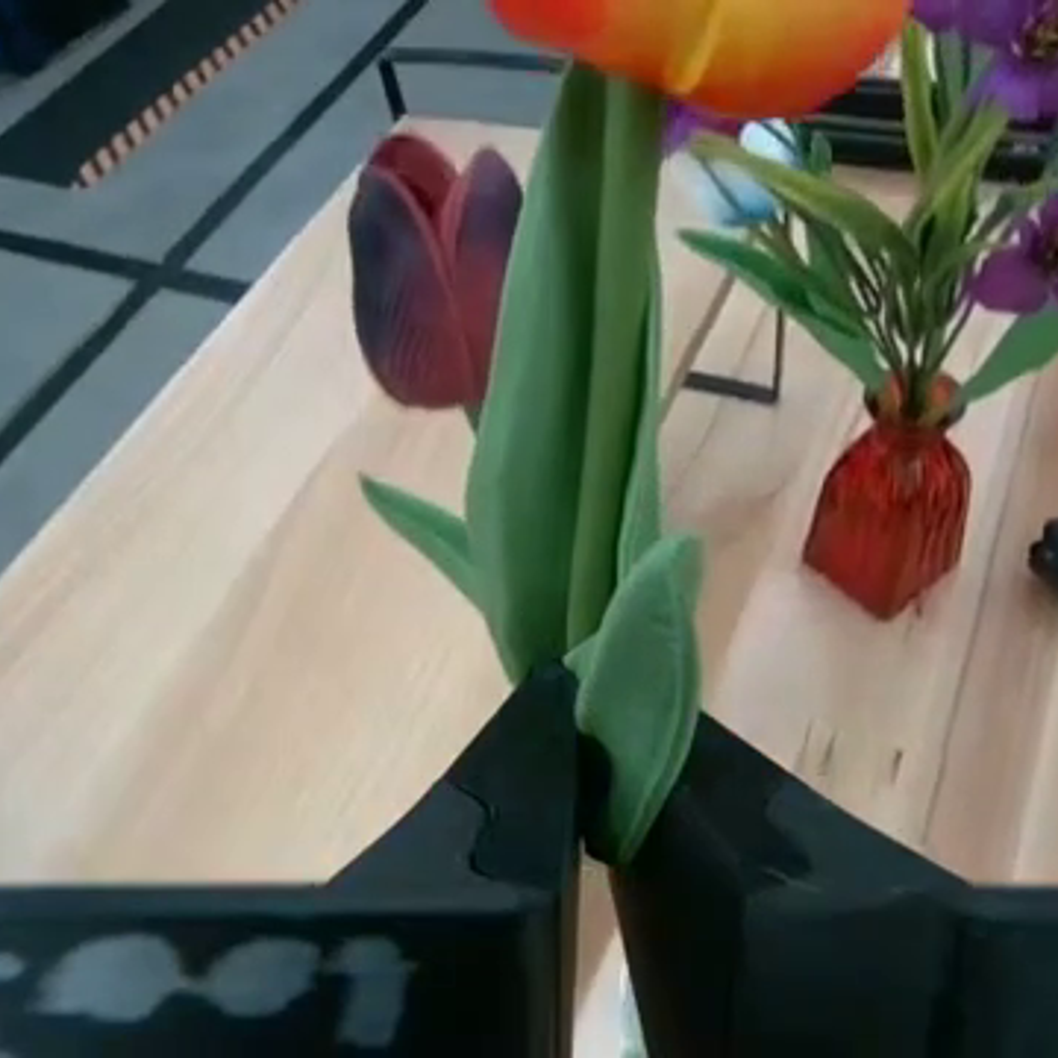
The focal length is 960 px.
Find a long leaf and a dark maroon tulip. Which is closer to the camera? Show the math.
Long leaf: at (636, 706), depth ~ 8.8 cm
Dark maroon tulip: at (433, 216), depth ~ 15.6 cm
Comparison: 8.8 < 15.6
Closer: long leaf
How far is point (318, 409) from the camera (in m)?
0.363
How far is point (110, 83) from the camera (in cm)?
259.6
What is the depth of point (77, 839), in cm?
28.6
